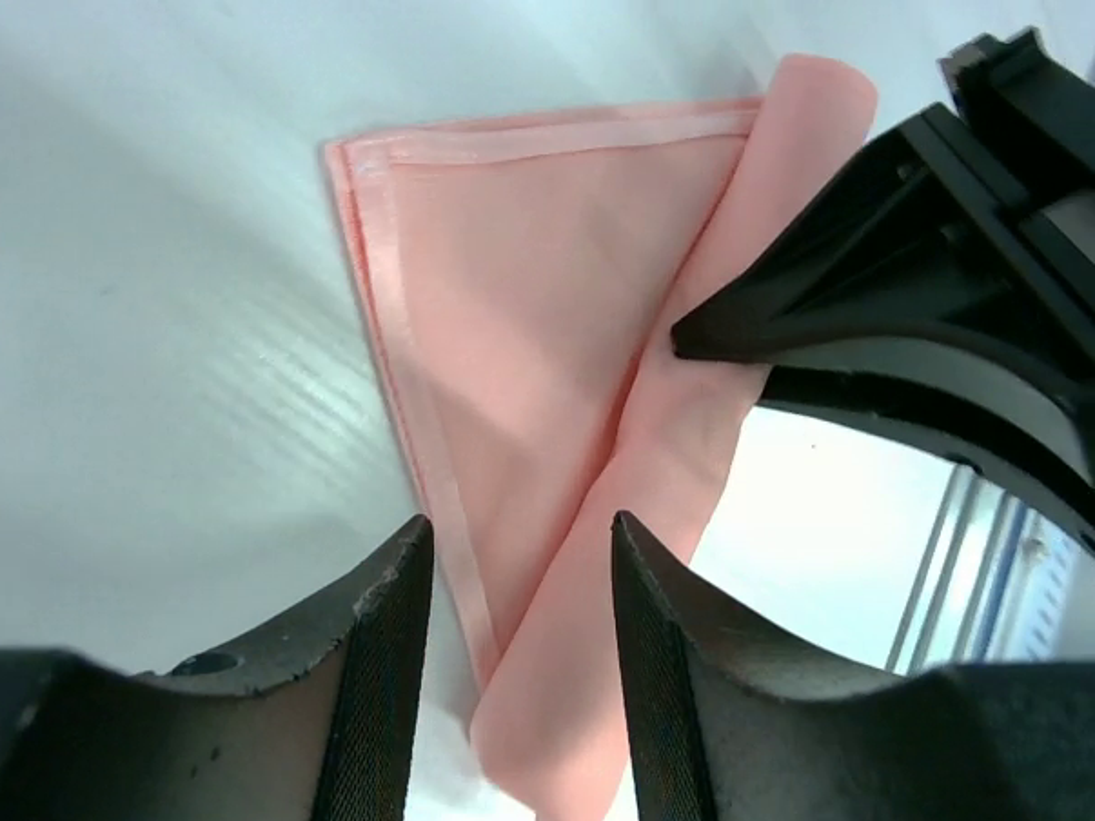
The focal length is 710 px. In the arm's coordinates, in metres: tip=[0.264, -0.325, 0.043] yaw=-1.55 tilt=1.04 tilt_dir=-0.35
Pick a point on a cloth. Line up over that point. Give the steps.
Cloth: at (532, 253)
Going straight down, the gripper lands at: (441, 519)
Offset right in the image ≈ 0.028 m
Offset up in the image ≈ 0.072 m
Image right, in the arm's axes = (cos(yaw), sin(yaw)) = (cos(-1.55), sin(-1.55)) = (0.021, -1.000)
Image up, in the arm's axes = (-sin(yaw), cos(yaw)) = (1.000, 0.021)
Move = offset right * image right + offset up * image up = 0.028 * (0.021, -1.000) + 0.072 * (1.000, 0.021) = (0.073, -0.026) m
New position = tip + move = (0.264, -0.325) + (0.073, -0.026) = (0.337, -0.351) m
Length of the move = sqrt(0.073^2 + (-0.026)^2) = 0.077 m
Lined up before moving (within 0.02 m)? 0.077 >= 0.02, so no
